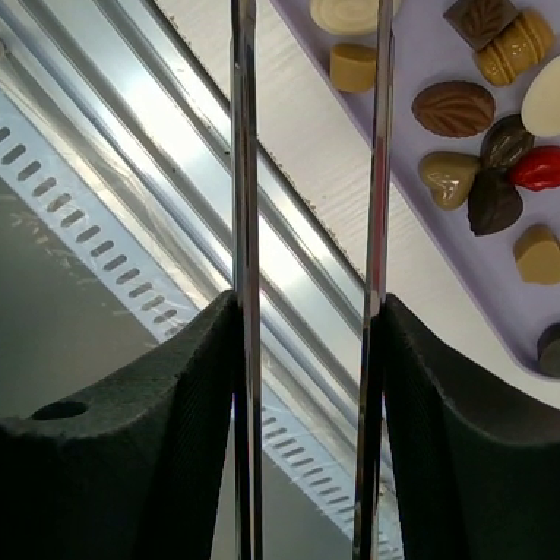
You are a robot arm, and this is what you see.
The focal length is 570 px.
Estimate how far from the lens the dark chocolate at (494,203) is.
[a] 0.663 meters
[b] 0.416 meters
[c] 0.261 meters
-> c
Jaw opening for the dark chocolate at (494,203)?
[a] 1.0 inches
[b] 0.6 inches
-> a
